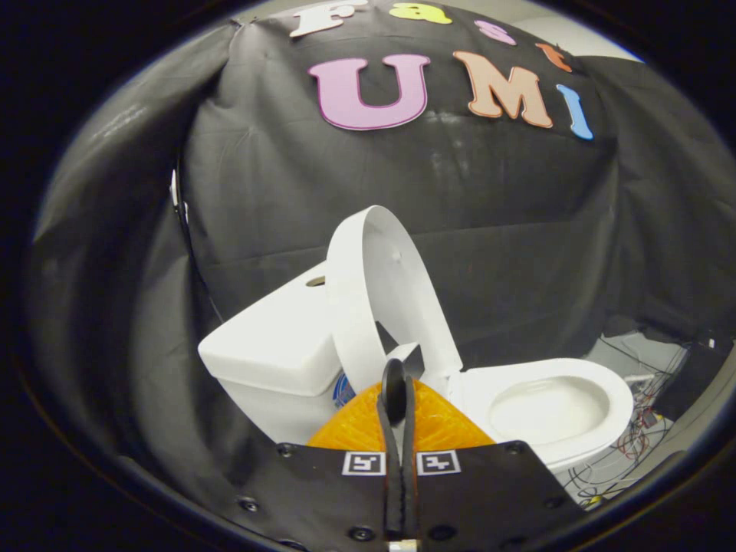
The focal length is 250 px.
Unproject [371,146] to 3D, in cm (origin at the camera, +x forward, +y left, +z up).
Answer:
(52.5, 0.3, 35.4)

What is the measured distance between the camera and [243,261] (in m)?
0.557

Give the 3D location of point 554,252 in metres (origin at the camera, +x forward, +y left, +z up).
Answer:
(0.654, -0.602, 0.097)

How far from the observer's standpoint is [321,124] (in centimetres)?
49.6

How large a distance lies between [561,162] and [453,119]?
406 mm

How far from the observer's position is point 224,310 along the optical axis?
585mm

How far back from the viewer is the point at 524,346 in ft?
2.384

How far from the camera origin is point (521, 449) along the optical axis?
5.1 centimetres

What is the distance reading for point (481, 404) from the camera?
0.380 metres

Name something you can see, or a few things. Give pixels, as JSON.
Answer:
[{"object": "tank", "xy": [276, 338]}, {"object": "dark box", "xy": [689, 376]}]

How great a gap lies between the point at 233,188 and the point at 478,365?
0.923m

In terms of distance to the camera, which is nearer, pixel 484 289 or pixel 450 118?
pixel 450 118

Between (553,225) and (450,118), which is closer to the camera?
(450,118)

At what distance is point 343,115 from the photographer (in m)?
0.487

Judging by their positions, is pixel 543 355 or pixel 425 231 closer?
pixel 425 231

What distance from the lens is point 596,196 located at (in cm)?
60.7

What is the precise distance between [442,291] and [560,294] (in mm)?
476

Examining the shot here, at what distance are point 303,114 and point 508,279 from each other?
0.766 meters
